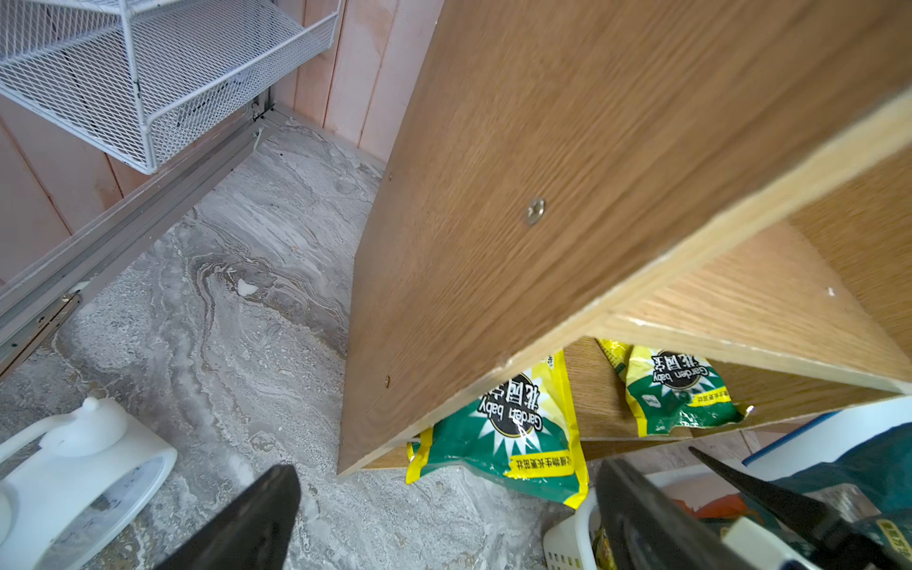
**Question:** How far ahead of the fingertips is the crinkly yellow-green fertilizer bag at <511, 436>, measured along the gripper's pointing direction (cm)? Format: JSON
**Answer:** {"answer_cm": 7.2}

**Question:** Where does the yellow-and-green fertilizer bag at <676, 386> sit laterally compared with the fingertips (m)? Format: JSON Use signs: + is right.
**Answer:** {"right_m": 0.194}

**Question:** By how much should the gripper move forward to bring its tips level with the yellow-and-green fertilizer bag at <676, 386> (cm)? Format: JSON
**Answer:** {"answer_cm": 14.6}

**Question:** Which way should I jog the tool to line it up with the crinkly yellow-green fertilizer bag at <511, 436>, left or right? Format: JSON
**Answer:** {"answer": "right"}

